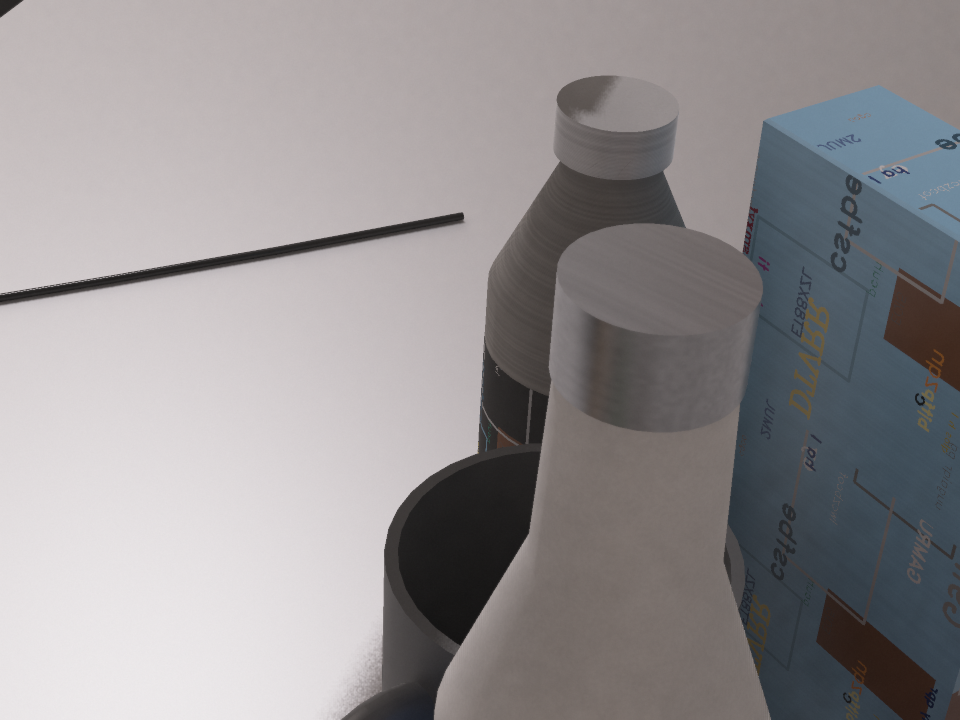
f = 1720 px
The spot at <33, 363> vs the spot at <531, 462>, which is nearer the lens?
The spot at <531, 462>

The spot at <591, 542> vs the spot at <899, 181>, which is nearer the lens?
The spot at <591, 542>

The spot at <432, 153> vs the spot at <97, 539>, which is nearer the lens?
The spot at <97, 539>

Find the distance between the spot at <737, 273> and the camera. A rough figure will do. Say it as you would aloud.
Twenty-five centimetres

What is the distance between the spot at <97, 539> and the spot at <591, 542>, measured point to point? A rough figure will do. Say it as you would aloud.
Thirty-one centimetres

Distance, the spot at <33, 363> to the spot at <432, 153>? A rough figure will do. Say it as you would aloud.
Twenty-two centimetres

